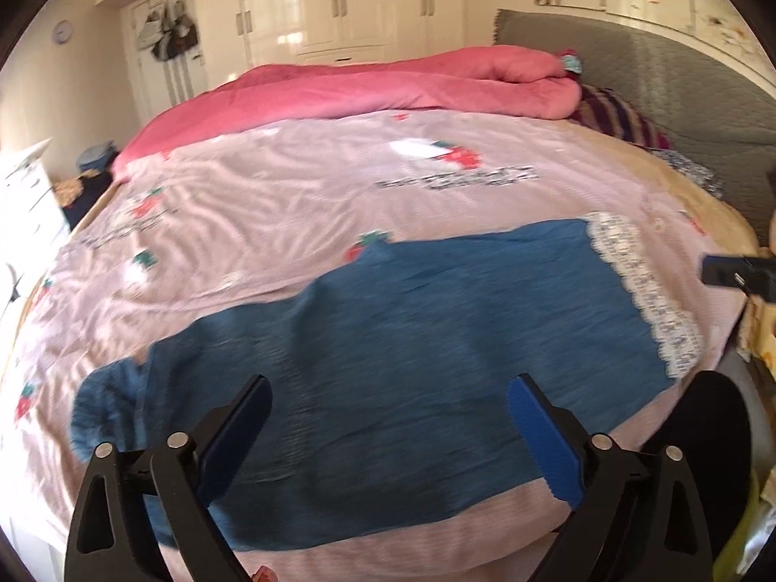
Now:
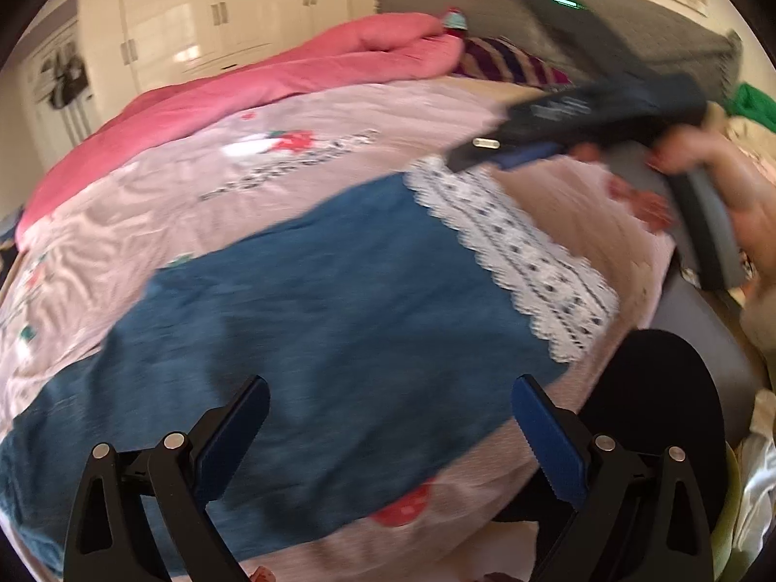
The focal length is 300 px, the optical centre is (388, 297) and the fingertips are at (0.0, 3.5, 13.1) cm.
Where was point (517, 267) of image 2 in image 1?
[653, 310]
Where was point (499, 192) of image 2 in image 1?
[644, 253]
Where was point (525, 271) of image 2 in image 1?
[657, 313]
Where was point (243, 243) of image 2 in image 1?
[465, 241]
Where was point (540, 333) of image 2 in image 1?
[662, 356]
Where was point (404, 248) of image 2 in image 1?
[590, 279]
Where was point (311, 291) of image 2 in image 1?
[536, 294]
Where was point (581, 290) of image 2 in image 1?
[686, 333]
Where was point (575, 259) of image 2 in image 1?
[683, 311]
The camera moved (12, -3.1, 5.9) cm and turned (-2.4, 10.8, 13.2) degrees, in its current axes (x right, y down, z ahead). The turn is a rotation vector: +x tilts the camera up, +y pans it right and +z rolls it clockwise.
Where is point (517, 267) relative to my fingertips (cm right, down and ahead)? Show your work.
Same point in image 1: (653, 310)
Lens distortion: too large to triangulate
Estimated depth ≈ 18.3 cm
Right of the camera ≈ 8.5 cm
Down from the camera ≈ -2.0 cm
From the fingertips = (right, down, depth) - fingertips = (8.5, -2.0, 18.3) - (0.0, 3.5, 13.1) = (8.5, -5.5, 5.2) cm
Between the fingers? no
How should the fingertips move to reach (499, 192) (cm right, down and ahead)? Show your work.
Same point in image 1: (644, 253)
Lens distortion: too large to triangulate
Estimated depth ≈ 21.9 cm
Right of the camera ≈ 8.9 cm
Down from the camera ≈ -8.4 cm
From the fingertips = (right, down, depth) - fingertips = (8.9, -8.4, 21.9) - (0.0, 3.5, 13.1) = (8.9, -11.9, 8.8) cm
Between the fingers? no
